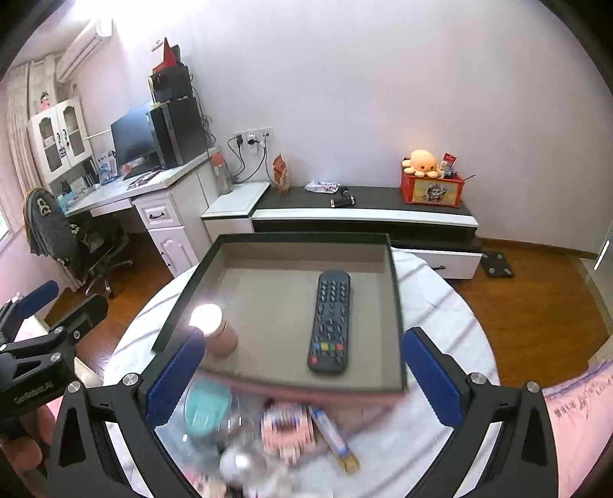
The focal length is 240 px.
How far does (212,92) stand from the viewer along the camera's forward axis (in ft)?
3.485

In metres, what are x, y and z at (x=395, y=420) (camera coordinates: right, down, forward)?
(0.098, 0.164, 0.192)

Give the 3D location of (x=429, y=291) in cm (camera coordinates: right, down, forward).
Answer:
(18.8, 4.3, 31.3)

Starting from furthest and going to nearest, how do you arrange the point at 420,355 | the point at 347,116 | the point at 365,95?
1. the point at 347,116
2. the point at 365,95
3. the point at 420,355

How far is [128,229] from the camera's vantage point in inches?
77.59

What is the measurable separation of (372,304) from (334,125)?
1152mm

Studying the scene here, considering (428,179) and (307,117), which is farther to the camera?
(307,117)

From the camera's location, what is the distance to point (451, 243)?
1.024 m

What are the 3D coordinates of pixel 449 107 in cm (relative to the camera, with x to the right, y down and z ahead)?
(80.7, -85.0, 89.1)

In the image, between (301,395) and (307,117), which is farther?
(307,117)

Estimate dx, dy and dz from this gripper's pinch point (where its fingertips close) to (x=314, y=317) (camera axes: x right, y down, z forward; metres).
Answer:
(0.015, 0.033, 0.162)

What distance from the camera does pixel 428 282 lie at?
325mm

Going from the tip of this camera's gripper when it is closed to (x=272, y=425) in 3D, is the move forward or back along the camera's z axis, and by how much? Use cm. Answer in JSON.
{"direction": "forward", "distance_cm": 6.1}

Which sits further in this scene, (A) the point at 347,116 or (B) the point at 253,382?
(A) the point at 347,116

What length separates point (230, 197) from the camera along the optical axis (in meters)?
1.338

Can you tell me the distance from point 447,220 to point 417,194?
0.212m

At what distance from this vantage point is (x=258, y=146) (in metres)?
1.268

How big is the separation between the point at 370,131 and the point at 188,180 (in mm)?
1008

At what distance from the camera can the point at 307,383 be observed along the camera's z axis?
239 millimetres

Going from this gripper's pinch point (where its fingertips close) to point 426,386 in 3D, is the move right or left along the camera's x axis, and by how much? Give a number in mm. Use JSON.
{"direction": "right", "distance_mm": 50}

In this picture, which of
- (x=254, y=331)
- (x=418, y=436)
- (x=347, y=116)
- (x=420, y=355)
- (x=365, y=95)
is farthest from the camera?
(x=347, y=116)

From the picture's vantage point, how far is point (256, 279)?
0.374 meters

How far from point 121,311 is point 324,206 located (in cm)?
155.3

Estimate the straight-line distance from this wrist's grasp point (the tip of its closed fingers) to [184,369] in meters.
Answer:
0.069

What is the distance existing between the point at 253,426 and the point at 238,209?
114.5 centimetres

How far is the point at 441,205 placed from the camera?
108.4 cm

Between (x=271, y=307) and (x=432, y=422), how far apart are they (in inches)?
10.18
